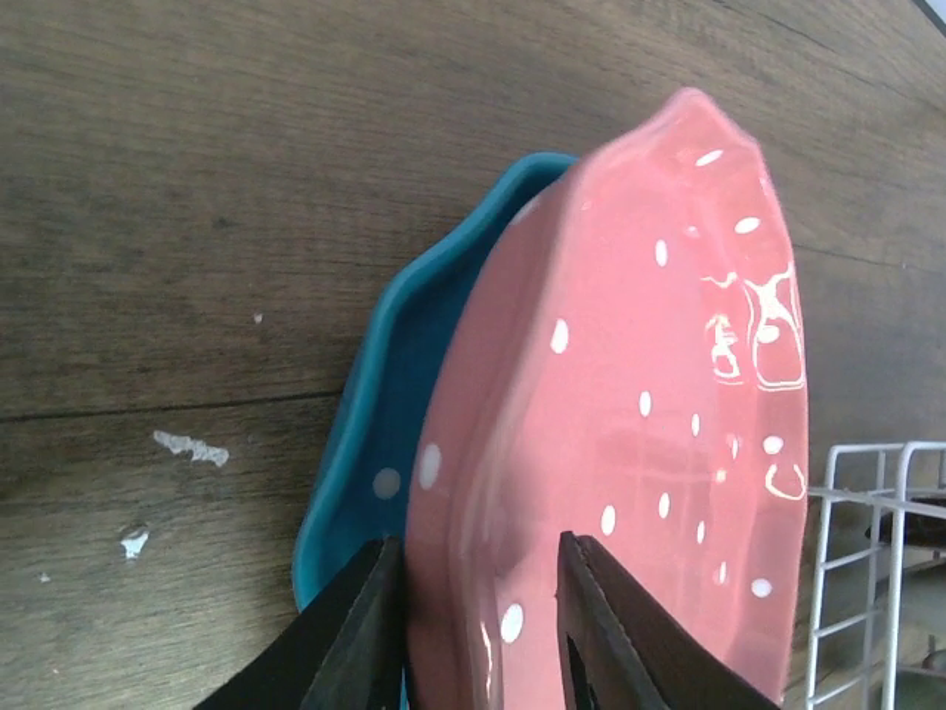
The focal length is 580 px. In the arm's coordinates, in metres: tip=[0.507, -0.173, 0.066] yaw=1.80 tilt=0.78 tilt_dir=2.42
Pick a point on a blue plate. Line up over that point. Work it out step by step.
Blue plate: at (392, 401)
Spot straight below the gripper: (355, 513)
Offset right in the image ≈ 0.013 m
Offset up in the image ≈ 0.025 m
Image right, in the arm's axes = (cos(yaw), sin(yaw)) = (cos(1.80), sin(1.80)) = (-0.227, 0.974)
Image up, in the arm's axes = (-sin(yaw), cos(yaw)) = (-0.974, -0.227)
Move = offset right · image right + offset up · image up = 0.013 · (-0.227, 0.974) + 0.025 · (-0.974, -0.227) = (-0.027, 0.007) m
Goal = tip + move = (0.507, -0.173) + (-0.027, 0.007) = (0.480, -0.166) m
Distance to move = √((-0.027)² + 0.007²) = 0.028 m
Lined up before moving (within 0.02 m)? 0.028 ≥ 0.02, so no
